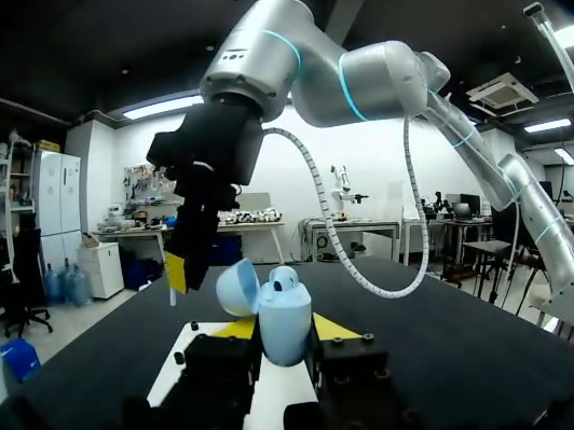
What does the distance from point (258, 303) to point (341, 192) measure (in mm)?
2645

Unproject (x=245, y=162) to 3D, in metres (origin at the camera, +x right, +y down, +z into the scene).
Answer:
(-0.038, -0.049, 0.203)

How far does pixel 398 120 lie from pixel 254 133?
381.2cm

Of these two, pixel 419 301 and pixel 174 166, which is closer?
pixel 174 166

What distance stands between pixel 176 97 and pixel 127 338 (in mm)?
3095

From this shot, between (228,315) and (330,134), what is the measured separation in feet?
10.472

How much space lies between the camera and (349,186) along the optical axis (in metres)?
2.650

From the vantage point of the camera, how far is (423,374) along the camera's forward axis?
0.162 metres

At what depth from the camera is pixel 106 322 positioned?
0.863ft

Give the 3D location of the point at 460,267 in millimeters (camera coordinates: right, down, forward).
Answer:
(2369, 677, 2388)

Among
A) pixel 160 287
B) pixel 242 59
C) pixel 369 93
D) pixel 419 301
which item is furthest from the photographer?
pixel 160 287

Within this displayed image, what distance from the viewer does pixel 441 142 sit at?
3175 millimetres

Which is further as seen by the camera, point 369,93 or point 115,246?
point 115,246

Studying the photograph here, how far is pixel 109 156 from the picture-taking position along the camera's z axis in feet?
9.418

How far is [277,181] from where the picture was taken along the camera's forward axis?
10.136ft

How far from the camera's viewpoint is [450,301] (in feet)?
1.049

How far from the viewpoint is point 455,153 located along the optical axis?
3.183 meters

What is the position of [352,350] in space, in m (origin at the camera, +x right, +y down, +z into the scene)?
(0.024, 0.049, 0.069)

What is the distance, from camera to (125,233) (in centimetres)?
233.8

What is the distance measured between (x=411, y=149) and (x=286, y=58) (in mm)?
3703

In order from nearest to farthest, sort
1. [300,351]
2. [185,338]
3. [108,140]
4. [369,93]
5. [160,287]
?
[300,351], [369,93], [185,338], [160,287], [108,140]

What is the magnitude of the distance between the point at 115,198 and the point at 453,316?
408.8 cm

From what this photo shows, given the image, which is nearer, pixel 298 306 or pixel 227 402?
pixel 227 402
